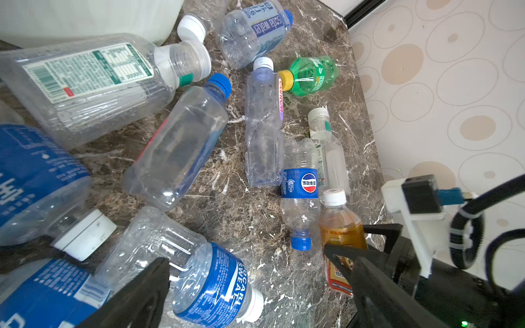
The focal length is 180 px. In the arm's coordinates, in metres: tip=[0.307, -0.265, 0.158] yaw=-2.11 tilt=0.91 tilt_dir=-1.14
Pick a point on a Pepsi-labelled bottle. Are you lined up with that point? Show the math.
Pepsi-labelled bottle: pixel (299, 201)
Spot straight below the gripper: (197, 245)
Offset right in the picture: about 0.151 m
Offset up in the picture: about 0.042 m
Picture right, in the arm's axes = (cos(yaw), sin(yaw)) = (cos(-2.11), sin(-2.11)) = (-0.513, -0.858)
Picture up, in the arm's axes = (-sin(yaw), cos(yaw)) = (0.858, -0.513)
Move = offset right * picture right + offset up * picture up = 0.151 * (-0.513, -0.858) + 0.042 * (0.858, -0.513) = (-0.041, -0.151) m
Target = tip + move = (0.307, -0.265) + (-0.041, -0.151) = (0.266, -0.416) m
Length of the move = sqrt((-0.041)^2 + (-0.151)^2) = 0.156 m
Lined up (within 0.02 m)? 0.156 >= 0.02, so no
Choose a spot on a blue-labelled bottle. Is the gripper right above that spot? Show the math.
Blue-labelled bottle: pixel (161, 175)
Spot straight below the gripper: (197, 245)
Offset right in the picture: about -0.036 m
Offset up in the picture: about 0.056 m
Picture right, in the arm's axes = (cos(yaw), sin(yaw)) = (cos(-2.11), sin(-2.11)) = (-0.513, -0.858)
Picture up, in the arm's axes = (-sin(yaw), cos(yaw)) = (0.858, -0.513)
Move = offset right * picture right + offset up * picture up = -0.036 * (-0.513, -0.858) + 0.056 * (0.858, -0.513) = (0.067, 0.002) m
Target = tip + move = (0.307, -0.265) + (0.067, 0.002) = (0.374, -0.263) m
Length of the move = sqrt(0.067^2 + 0.002^2) = 0.067 m
Lined up (within 0.02 m)? 0.067 >= 0.02, so no
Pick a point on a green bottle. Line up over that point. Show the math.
Green bottle: pixel (312, 74)
Spot straight below the gripper: (197, 245)
Offset right in the picture: about 0.181 m
Offset up in the picture: about 0.247 m
Picture right, in the arm's axes = (cos(yaw), sin(yaw)) = (cos(-2.11), sin(-2.11)) = (-0.513, -0.858)
Picture up, in the arm's axes = (-sin(yaw), cos(yaw)) = (0.858, -0.513)
Move = offset right * picture right + offset up * picture up = 0.181 * (-0.513, -0.858) + 0.247 * (0.858, -0.513) = (0.119, -0.282) m
Target = tip + move = (0.307, -0.265) + (0.119, -0.282) = (0.426, -0.547) m
Length of the move = sqrt(0.119^2 + (-0.282)^2) = 0.306 m
Lined up before the move (within 0.02 m)? 0.306 >= 0.02, so no
